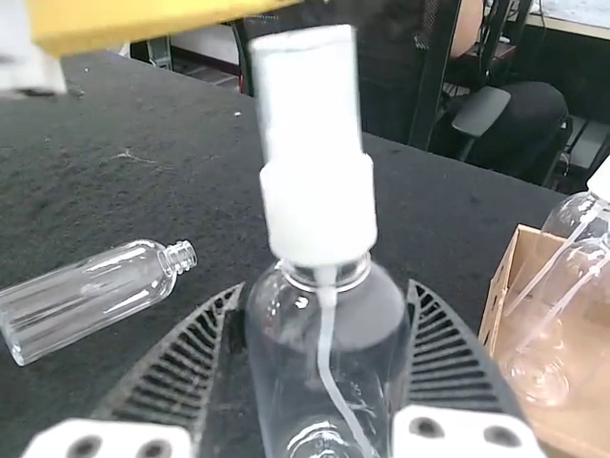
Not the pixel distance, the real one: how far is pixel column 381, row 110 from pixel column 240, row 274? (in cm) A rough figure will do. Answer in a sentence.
The distance is about 62cm.

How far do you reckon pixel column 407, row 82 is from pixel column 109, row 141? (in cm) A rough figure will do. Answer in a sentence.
I get 56cm.

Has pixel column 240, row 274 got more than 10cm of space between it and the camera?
yep

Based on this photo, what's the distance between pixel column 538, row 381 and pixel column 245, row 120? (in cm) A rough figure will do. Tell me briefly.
Best guess: 39cm.

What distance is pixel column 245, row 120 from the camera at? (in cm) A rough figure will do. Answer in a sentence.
The camera is 51cm from pixel column 245, row 120.

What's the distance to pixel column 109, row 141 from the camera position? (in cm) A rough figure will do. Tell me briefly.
45cm, roughly.

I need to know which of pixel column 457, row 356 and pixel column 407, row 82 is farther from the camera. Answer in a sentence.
Pixel column 407, row 82 lies farther out.

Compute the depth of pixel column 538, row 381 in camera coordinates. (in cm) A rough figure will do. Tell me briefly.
About 25cm from the camera.

